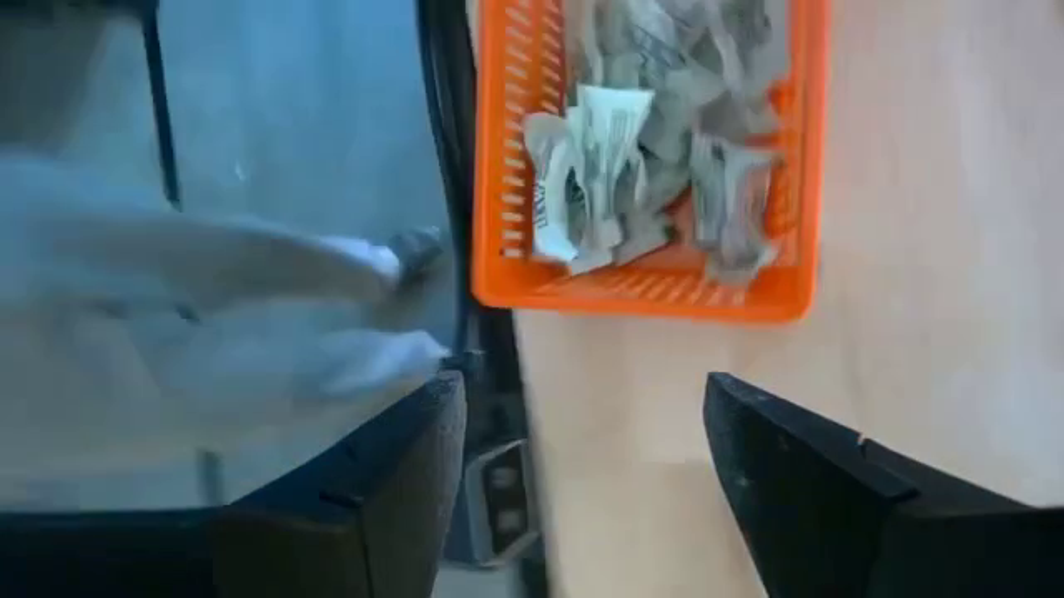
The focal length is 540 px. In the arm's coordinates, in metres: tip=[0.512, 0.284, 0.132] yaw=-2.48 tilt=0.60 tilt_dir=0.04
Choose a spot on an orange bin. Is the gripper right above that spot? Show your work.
Orange bin: pixel (655, 288)
Where the gripper would land: (714, 339)
Gap right in the image ≈ -0.015 m
Gap up in the image ≈ 0.021 m
Image right, in the arm's axes = (cos(yaw), sin(yaw)) = (cos(-2.48), sin(-2.48)) = (-0.789, -0.614)
Image up, in the arm's axes = (-sin(yaw), cos(yaw)) = (0.614, -0.789)
Move = gap right × image right + gap up × image up = -0.015 × (-0.789, -0.614) + 0.021 × (0.614, -0.789) = (0.025, -0.007) m
Target = tip + move = (0.512, 0.284) + (0.025, -0.007) = (0.537, 0.277) m
Length of the move = √(0.025² + (-0.007)²) = 0.026 m
Lined up (within 0.02 m)? 0.026 ≥ 0.02, so no
